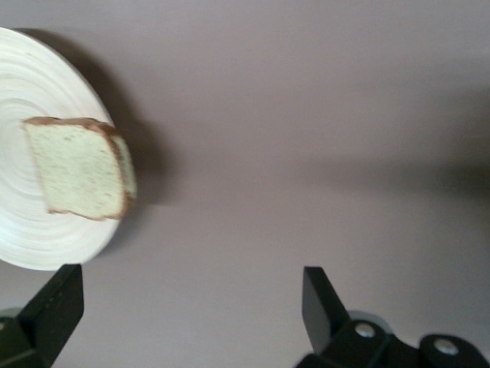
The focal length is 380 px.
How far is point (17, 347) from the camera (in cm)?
9.7
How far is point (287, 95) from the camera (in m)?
0.360
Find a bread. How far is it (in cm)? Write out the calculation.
Position in the image: (81, 156)
Edges: (70, 119), (99, 219)
Span in pixels = sqrt((99 - 70)^2 + (219 - 119)^2) = 104 px
Physical span: about 11.1 cm
Depth = focal length * physical span / span in pixels = 380 * 11.1 / 104 = 40.6 cm
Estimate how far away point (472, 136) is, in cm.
32.9
